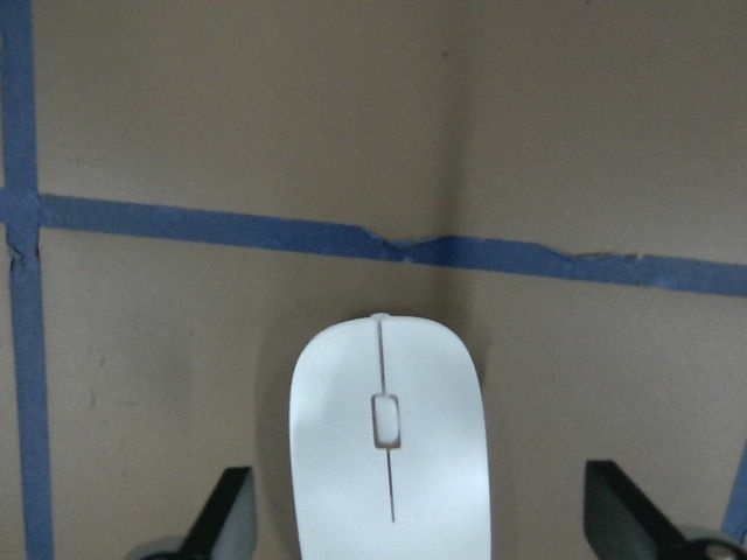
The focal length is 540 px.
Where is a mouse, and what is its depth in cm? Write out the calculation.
Position in the image: (390, 477)
Edges: (290, 440), (485, 434)
Span in the image = sqrt((485 - 290)**2 + (440 - 434)**2) = 195 px
True span ~ 5.5 cm
Depth = focal length * true span / span in the image = 540 * 5.5 / 195 = 15.2 cm
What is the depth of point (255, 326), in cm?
17.0
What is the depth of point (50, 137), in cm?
15.8
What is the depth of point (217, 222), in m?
0.16
